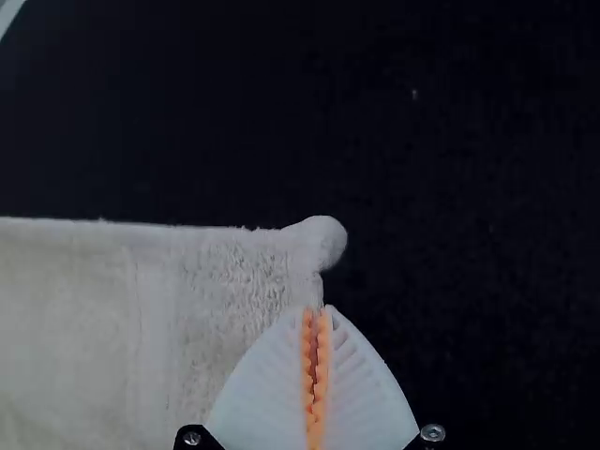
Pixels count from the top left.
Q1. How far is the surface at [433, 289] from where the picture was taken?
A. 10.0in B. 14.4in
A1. A. 10.0in

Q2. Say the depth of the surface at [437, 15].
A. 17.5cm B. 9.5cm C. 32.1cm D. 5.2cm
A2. C. 32.1cm

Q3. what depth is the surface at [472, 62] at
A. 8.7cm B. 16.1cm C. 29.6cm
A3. C. 29.6cm

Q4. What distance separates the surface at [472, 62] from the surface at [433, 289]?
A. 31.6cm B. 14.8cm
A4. B. 14.8cm

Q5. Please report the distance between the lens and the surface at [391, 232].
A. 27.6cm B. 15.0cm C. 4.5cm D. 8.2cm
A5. A. 27.6cm

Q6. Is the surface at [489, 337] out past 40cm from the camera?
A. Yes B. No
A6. B. No

